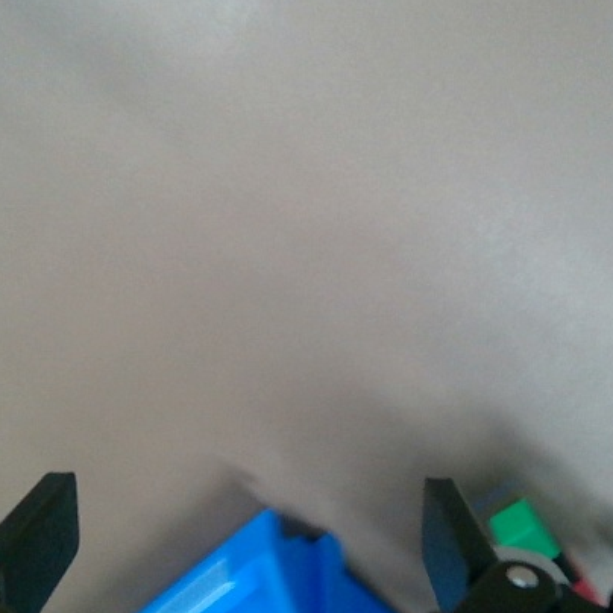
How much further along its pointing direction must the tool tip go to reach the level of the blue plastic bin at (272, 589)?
The fingertips would come level with the blue plastic bin after a forward move of 0.221 meters.
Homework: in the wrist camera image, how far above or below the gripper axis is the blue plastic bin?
The up/down move of the end effector in its own frame that lines it up with the blue plastic bin is 0.161 meters down.
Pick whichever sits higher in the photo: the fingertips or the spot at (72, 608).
The fingertips are higher in the photo.
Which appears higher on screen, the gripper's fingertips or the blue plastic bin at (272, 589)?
The gripper's fingertips are higher in the 2D image.
